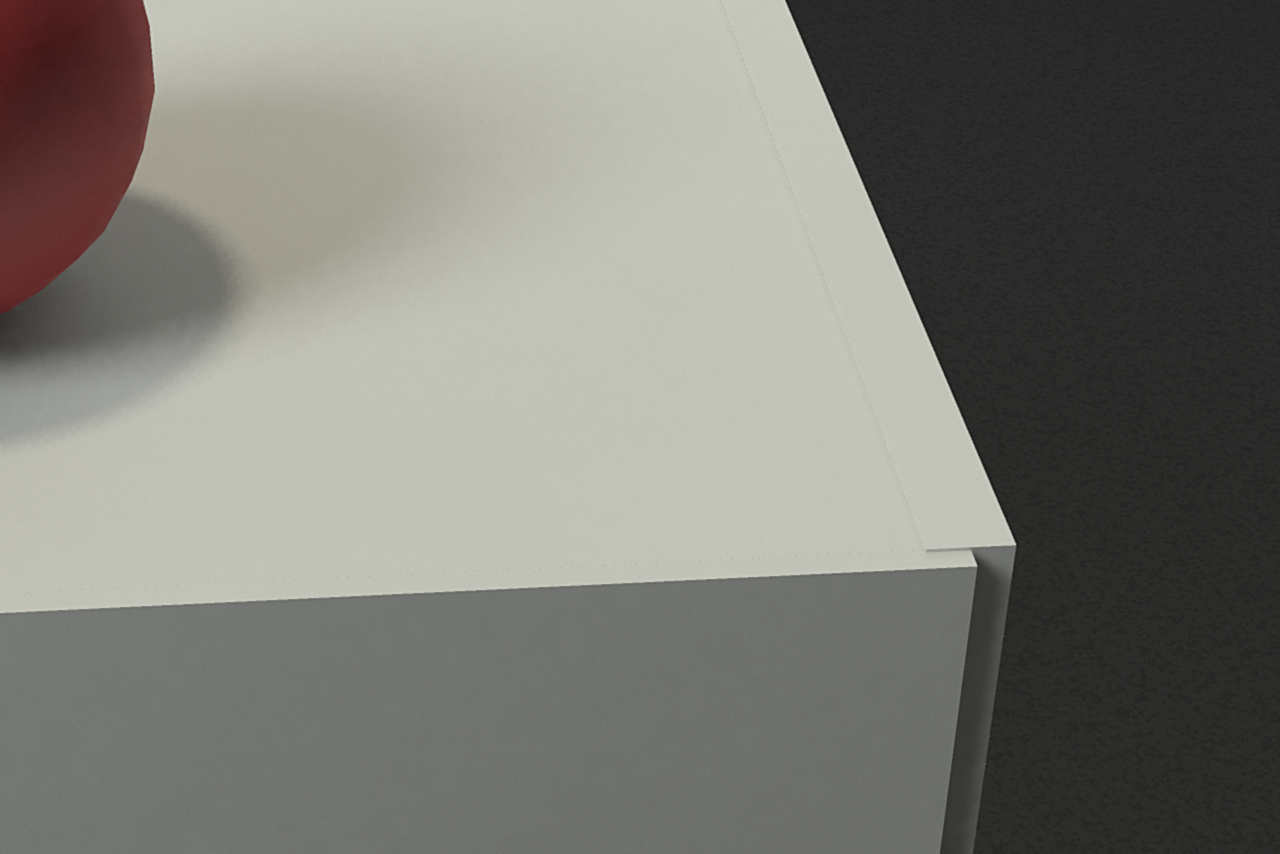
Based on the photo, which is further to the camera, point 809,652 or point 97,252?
point 97,252

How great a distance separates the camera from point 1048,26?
183.2 cm

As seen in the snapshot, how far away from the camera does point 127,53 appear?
1.096ft

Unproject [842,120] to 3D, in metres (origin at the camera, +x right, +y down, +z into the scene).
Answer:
(0.139, -0.211, 1.686)

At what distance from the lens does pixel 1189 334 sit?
145.6 cm

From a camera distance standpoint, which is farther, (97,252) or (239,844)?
(97,252)

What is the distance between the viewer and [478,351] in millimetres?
354

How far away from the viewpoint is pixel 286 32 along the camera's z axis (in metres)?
0.446

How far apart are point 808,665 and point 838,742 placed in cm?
1.4

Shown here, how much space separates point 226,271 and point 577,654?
96 millimetres

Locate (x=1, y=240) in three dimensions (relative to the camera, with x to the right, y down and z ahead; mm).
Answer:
(-85, -25, 324)

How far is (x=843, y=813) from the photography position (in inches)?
13.16

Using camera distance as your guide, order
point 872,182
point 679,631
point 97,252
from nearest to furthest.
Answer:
point 679,631 < point 97,252 < point 872,182

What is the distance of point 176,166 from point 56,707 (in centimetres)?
12.1

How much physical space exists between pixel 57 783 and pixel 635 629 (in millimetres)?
77

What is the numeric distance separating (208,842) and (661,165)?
142 mm

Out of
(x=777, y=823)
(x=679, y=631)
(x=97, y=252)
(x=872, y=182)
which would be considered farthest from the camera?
(x=872, y=182)

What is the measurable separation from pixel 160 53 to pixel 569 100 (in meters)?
0.075

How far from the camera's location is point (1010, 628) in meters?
1.210

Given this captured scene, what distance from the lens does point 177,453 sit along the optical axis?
33.0 cm

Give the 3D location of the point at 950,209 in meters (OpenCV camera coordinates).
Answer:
(0.200, -0.140, 1.580)

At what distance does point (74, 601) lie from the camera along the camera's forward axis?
0.302 meters
